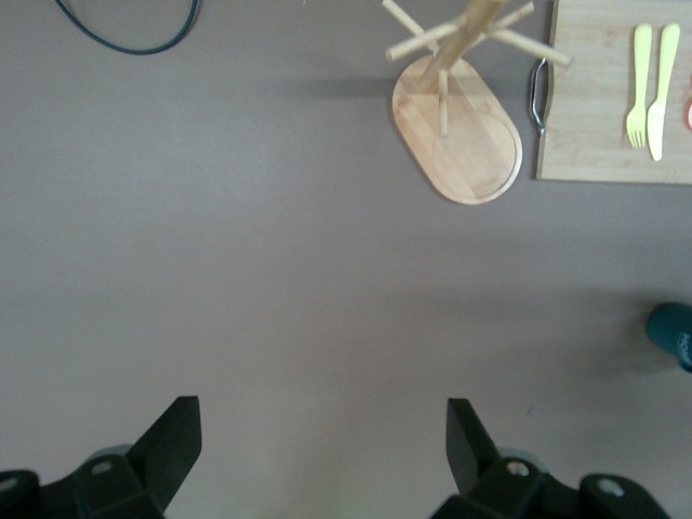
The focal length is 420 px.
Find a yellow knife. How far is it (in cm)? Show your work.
Location: (662, 87)
Edge pixels: (651, 155), (671, 23)
Size in the image = √((671 - 651)² + (155 - 23)²) = 134 px
Physical size ≈ 16.8 cm
Distance from the camera = focal length × physical size / size in the image = 420 × 16.8 / 134 = 52.7 cm
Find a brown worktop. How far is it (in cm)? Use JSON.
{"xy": [270, 270], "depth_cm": 61.9}
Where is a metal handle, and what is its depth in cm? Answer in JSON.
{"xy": [535, 91], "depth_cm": 57.6}
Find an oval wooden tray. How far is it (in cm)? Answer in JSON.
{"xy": [476, 150], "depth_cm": 58.3}
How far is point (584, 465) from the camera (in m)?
0.67
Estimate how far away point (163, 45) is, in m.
0.57
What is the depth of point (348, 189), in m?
0.60
